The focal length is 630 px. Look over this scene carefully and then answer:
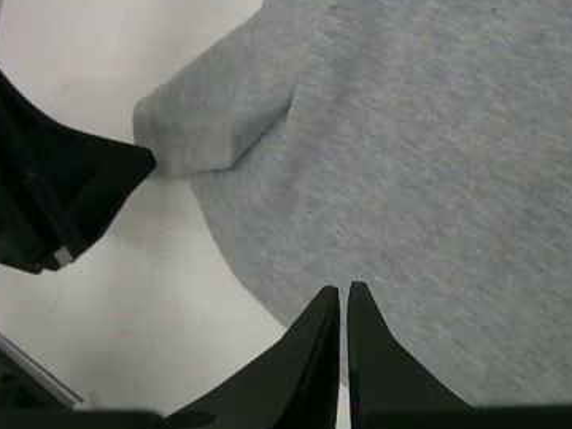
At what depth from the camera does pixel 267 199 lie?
1.068 feet

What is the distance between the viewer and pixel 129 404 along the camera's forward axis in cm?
39.3

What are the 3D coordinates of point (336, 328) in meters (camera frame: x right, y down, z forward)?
(0.010, 0.023, 0.124)

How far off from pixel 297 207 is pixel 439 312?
0.318 feet

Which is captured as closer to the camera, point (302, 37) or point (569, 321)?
point (569, 321)

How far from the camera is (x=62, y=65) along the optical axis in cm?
54.3

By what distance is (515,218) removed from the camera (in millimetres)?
222

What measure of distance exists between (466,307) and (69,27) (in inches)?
17.50

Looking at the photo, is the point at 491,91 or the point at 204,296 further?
the point at 204,296

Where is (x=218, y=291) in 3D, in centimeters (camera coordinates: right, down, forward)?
(-3.6, 4.2, 34.5)

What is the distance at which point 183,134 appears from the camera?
39.2cm

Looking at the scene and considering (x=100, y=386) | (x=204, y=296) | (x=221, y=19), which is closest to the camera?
(x=204, y=296)

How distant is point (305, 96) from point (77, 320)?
250 mm

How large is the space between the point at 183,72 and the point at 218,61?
3.5 centimetres

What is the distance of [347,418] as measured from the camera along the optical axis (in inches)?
2.88

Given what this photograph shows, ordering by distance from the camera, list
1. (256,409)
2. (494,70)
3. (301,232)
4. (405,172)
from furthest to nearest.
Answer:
(301,232) → (405,172) → (494,70) → (256,409)

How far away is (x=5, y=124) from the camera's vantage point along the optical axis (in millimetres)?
282

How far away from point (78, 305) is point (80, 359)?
0.123 feet

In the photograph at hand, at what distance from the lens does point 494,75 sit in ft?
0.78

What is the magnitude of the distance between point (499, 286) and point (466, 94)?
0.258ft

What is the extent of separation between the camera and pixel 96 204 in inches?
13.24

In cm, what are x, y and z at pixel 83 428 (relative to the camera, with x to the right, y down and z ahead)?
(-1.1, 1.2, 3.5)

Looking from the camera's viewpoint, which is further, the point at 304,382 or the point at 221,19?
the point at 221,19
